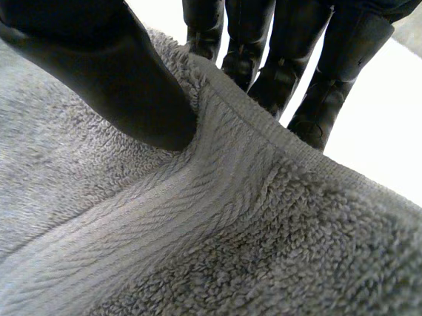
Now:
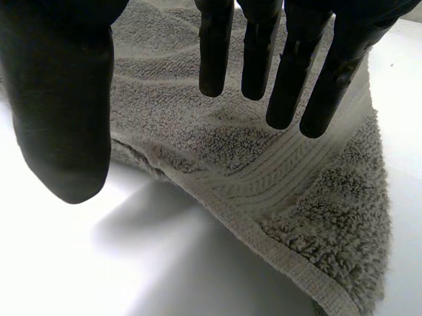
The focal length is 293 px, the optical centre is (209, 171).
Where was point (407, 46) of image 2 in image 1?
out of view
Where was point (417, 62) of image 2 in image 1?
out of view
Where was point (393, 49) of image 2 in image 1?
out of view
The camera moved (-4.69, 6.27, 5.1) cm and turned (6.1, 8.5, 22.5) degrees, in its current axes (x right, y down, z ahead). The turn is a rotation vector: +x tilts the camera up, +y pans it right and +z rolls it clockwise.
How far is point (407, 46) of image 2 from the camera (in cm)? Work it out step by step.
Match in image 1: out of view, so can't triangulate
Estimated depth ≈ 43.0 cm
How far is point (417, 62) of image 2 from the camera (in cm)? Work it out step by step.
Match in image 1: out of view, so can't triangulate
Estimated depth ≈ 38.5 cm
